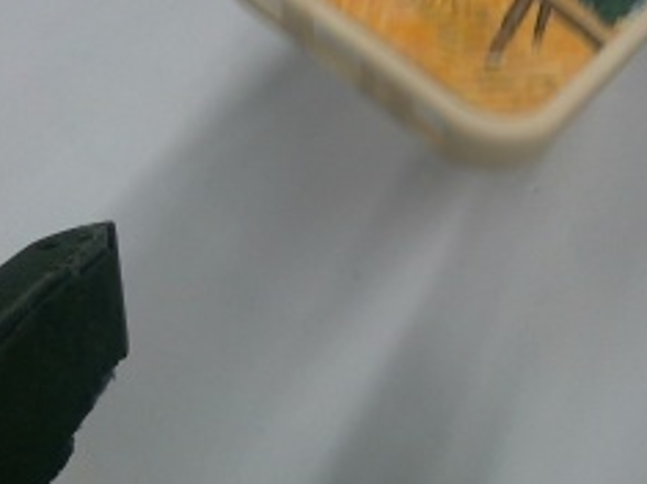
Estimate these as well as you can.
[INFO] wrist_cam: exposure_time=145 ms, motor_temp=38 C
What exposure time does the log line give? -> 145 ms
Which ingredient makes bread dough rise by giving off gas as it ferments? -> Yeast
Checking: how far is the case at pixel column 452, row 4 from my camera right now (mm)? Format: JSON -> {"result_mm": 112}
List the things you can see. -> A dark gripper finger, a cream-edged object with a painted design, and a pale grey surface.
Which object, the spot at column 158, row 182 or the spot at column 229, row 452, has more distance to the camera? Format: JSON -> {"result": "spot at column 158, row 182"}
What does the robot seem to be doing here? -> Possibly reaching for or moving the cream-edged object
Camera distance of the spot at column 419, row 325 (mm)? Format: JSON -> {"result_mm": 188}
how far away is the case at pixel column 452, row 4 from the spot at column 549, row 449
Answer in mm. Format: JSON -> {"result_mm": 126}
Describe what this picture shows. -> A blurry, cream-edged object with a painted orange-yellow design, probably a phone case, sits at the top right over a plain pale grey surface, with a dark gripper finger at the lower left.
